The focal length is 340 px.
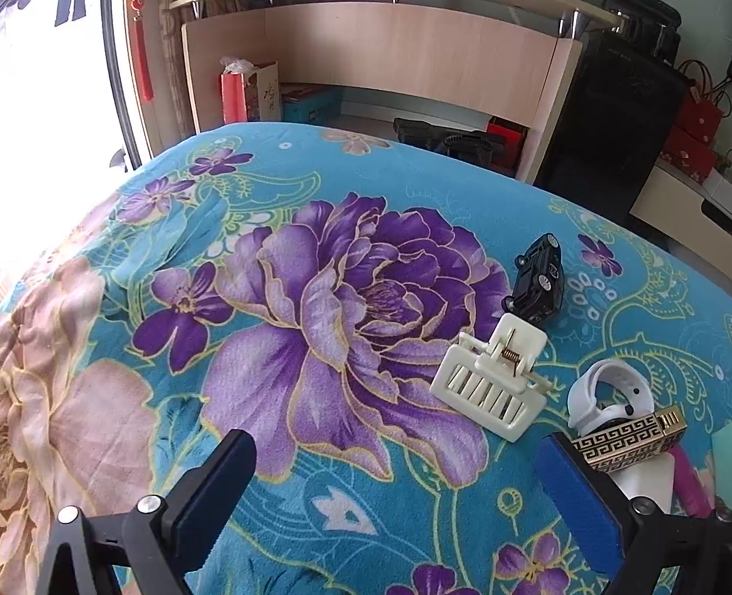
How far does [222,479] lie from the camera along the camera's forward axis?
0.081m

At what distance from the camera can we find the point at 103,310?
0.571 feet

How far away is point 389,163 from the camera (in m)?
0.308

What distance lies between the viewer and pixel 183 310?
18.3 centimetres

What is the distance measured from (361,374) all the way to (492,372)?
68 millimetres

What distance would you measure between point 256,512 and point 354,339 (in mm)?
101

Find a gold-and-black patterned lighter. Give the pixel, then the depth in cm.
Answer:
[627,438], 11.1 cm

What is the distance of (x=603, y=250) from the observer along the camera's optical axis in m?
0.240

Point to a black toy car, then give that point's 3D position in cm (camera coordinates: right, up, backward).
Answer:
(536, 280), at (9.6, 1.2, -17.5)

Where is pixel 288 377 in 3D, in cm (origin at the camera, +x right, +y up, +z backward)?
(-3.9, -4.0, -16.4)

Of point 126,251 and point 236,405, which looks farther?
point 126,251

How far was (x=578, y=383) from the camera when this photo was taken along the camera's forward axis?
0.155m

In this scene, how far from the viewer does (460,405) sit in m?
0.151

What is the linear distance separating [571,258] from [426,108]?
140.2 centimetres

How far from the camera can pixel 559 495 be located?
77 millimetres

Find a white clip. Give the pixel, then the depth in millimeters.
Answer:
[490,379], 125 millimeters

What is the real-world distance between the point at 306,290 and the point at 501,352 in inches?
4.67

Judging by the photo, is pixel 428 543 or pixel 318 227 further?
pixel 318 227

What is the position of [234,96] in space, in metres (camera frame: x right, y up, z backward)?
(-0.497, 0.753, -1.030)

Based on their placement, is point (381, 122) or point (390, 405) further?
point (381, 122)

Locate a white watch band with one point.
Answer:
(605,391)
